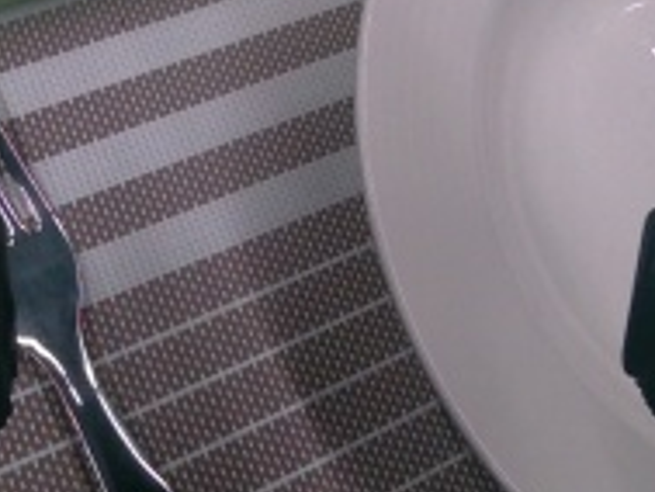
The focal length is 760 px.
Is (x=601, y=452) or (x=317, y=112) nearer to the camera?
(x=601, y=452)

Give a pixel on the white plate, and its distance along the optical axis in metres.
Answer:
[632, 133], 0.196 metres

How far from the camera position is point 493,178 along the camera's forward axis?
164mm

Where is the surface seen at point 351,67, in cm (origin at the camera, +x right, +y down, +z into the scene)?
(0.6, -4.4, 18.6)

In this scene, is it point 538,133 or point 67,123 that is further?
point 538,133

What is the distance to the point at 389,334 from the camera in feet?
0.573

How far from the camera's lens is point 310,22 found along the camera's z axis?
185 millimetres

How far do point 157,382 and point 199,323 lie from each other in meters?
0.015

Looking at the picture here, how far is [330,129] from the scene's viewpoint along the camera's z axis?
7.12 inches

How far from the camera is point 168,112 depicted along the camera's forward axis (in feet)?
0.561

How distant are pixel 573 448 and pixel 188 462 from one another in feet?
0.249

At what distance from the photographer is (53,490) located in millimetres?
150

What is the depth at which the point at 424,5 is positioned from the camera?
156mm

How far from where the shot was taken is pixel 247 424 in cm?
16.2

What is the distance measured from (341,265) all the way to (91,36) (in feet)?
0.259

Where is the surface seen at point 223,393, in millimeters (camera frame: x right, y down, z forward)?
(-23, 31, 162)

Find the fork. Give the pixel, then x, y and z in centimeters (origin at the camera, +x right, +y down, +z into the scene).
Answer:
(43, 306), at (-5.9, 1.3, 15.3)

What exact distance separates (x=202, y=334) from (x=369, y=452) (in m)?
0.044
